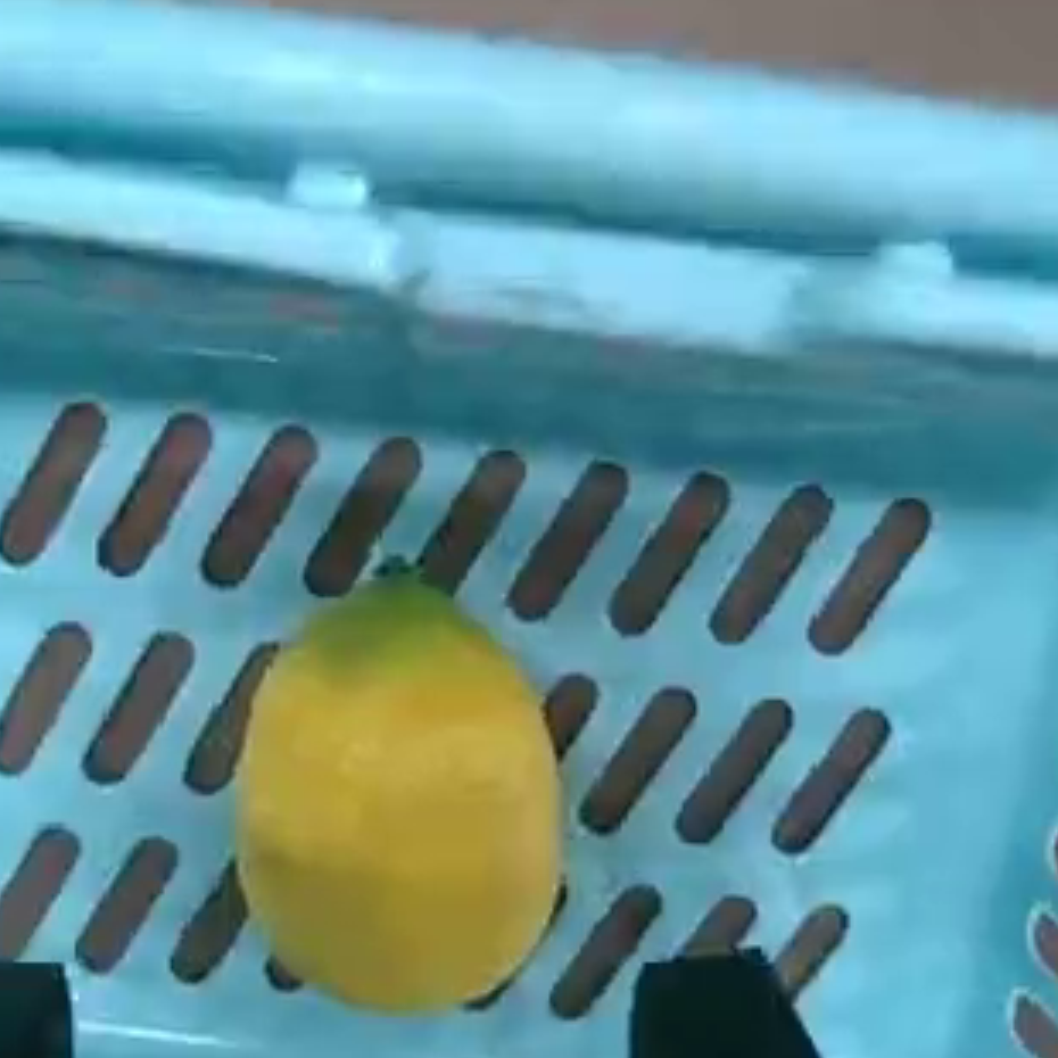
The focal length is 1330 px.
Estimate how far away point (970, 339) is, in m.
0.10
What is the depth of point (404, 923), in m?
0.24
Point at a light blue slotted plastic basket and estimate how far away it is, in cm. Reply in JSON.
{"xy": [370, 110], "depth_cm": 9.4}
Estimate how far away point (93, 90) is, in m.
0.09
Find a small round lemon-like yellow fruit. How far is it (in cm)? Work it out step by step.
Position in the image: (397, 800)
Edges: (389, 564), (406, 1011)
Span in the image = sqrt((406 - 389)^2 + (1011 - 564)^2) = 447 px
Physical span ≈ 8.5 cm
Depth = focal length * physical span / span in the image = 1330 * 8.5 / 447 = 25.3 cm
